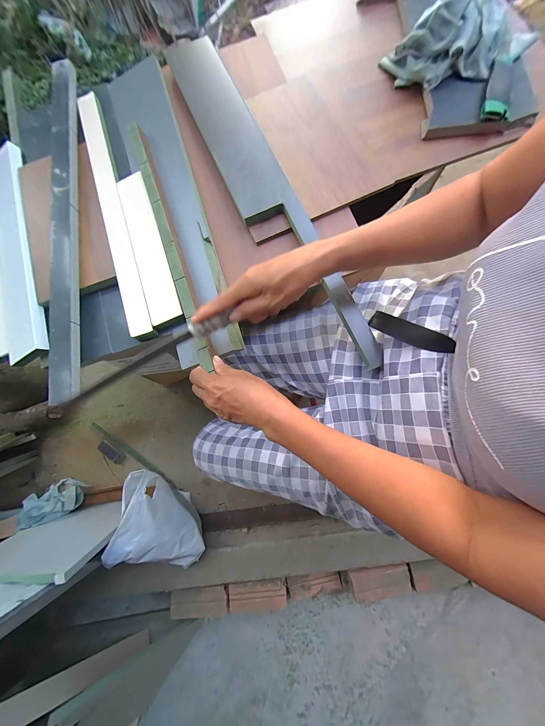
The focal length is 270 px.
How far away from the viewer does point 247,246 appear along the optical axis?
1.461 feet

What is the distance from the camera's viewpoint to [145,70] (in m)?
0.476

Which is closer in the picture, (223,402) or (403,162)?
(223,402)

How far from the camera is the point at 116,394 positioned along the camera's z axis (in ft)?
3.207

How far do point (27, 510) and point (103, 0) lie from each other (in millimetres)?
2232

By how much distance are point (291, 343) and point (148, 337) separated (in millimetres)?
220

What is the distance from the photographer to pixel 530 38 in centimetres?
46.9

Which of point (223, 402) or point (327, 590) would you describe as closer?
point (223, 402)

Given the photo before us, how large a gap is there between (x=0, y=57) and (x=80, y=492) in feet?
6.050

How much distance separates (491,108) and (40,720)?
155.3cm

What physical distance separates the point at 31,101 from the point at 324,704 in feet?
7.994

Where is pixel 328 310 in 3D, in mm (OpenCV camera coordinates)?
(92, -85, 440)

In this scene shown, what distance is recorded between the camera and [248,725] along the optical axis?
33.68 inches

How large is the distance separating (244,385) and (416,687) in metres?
1.280

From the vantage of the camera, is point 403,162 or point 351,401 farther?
point 403,162

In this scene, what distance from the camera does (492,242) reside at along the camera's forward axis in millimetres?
212

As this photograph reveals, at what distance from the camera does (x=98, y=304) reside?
0.418 metres

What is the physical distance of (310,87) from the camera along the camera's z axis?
0.493 metres

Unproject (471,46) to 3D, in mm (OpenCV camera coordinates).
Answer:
(325, -516, 440)

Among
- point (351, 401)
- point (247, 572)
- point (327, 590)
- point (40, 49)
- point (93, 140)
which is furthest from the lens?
point (40, 49)

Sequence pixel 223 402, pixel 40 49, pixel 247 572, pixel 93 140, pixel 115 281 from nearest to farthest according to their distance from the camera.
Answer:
pixel 223 402 < pixel 115 281 < pixel 93 140 < pixel 247 572 < pixel 40 49

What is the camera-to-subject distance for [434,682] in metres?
0.874

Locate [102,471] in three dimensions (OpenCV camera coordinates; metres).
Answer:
(-0.585, 0.372, 0.927)
